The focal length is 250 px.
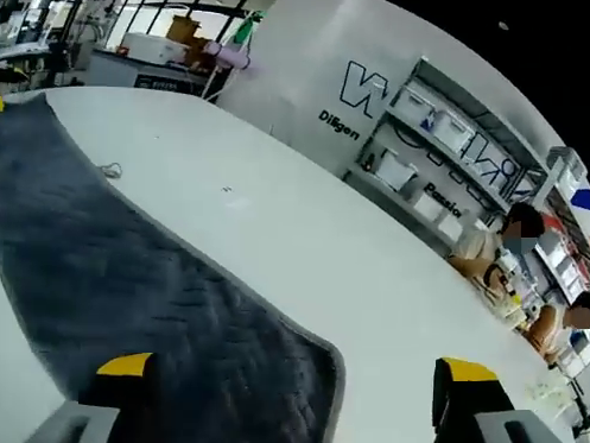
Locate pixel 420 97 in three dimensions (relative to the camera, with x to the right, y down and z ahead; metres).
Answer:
(1.087, -1.106, 1.800)

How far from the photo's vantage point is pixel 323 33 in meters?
2.251

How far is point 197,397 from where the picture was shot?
0.120 meters

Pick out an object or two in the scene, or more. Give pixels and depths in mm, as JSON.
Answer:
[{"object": "towel", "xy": [119, 279], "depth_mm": 159}]

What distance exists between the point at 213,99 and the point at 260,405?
123.42 inches

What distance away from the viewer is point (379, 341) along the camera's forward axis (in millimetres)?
267

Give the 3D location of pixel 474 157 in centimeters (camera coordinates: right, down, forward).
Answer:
(205.9, -78.9, 228.6)

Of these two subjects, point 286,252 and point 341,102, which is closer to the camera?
point 286,252

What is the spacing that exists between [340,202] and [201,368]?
577mm

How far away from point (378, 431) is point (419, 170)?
112.26 inches

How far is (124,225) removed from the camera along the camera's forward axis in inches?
8.10

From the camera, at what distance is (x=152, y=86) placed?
1823mm

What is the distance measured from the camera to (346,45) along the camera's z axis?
2319mm

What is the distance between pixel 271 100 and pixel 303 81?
432 millimetres

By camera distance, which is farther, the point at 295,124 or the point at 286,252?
the point at 295,124

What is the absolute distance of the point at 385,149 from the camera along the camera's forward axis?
8.420 ft

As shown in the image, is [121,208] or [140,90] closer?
[121,208]

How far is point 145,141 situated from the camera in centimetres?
39.2
